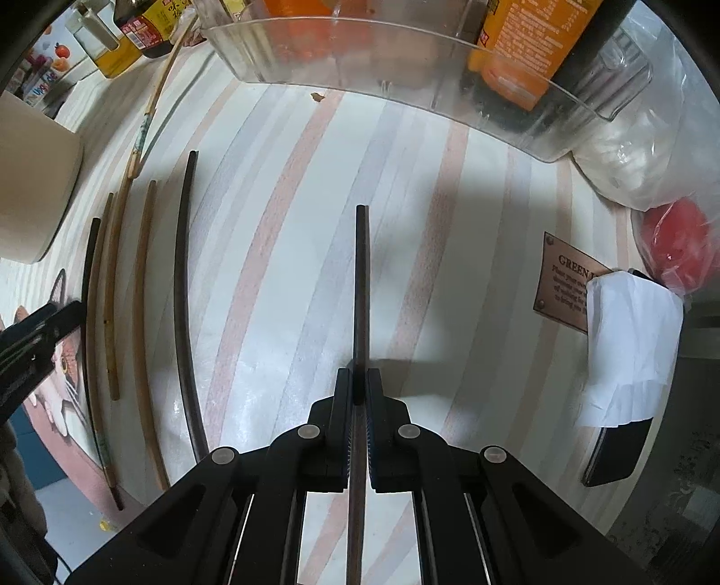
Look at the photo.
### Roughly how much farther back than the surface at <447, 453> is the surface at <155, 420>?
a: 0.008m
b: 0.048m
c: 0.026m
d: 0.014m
b

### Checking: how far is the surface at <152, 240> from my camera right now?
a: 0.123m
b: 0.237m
a

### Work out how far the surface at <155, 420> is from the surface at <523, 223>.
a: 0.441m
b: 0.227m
b

